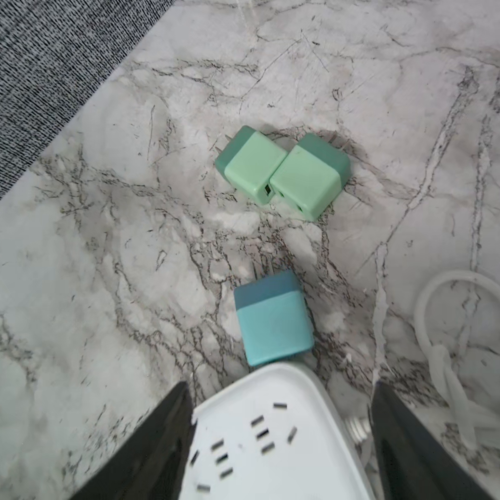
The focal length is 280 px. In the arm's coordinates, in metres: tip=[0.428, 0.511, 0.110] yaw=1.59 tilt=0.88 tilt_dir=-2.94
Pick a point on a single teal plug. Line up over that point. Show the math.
Single teal plug: at (272, 319)
Spot straight below the gripper: (310, 390)
Offset right in the image ~ -0.022 m
Offset up in the image ~ 0.034 m
Image right, in the arm's axes = (cos(yaw), sin(yaw)) = (cos(1.59), sin(1.59)) = (-0.019, 1.000)
Image up, in the arm's axes = (-sin(yaw), cos(yaw)) = (-1.000, -0.019)
Move = offset right * image right + offset up * image up = -0.022 * (-0.019, 1.000) + 0.034 * (-1.000, -0.019) = (-0.034, -0.023) m
Goal = tip + move = (0.428, 0.511) + (-0.034, -0.023) = (0.394, 0.488) m
Distance to move = sqrt((-0.034)**2 + (-0.023)**2) = 0.041 m
Lined up already (within 0.02 m)? 0.041 >= 0.02, so no
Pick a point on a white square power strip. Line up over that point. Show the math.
White square power strip: at (263, 433)
Spot straight below the gripper: (310, 390)
Offset right in the image ~ -0.025 m
Offset up in the image ~ -0.020 m
Image right, in the arm's axes = (cos(yaw), sin(yaw)) = (cos(1.59), sin(1.59)) = (-0.019, 1.000)
Image up, in the arm's axes = (-sin(yaw), cos(yaw)) = (-1.000, -0.019)
Move = offset right * image right + offset up * image up = -0.025 * (-0.019, 1.000) + (-0.020) * (-1.000, -0.019) = (0.020, -0.025) m
Goal = tip + move = (0.428, 0.511) + (0.020, -0.025) = (0.448, 0.486) m
Distance to move = sqrt(0.020**2 + (-0.025)**2) = 0.032 m
Lined up already (within 0.02 m)? 0.032 >= 0.02, so no
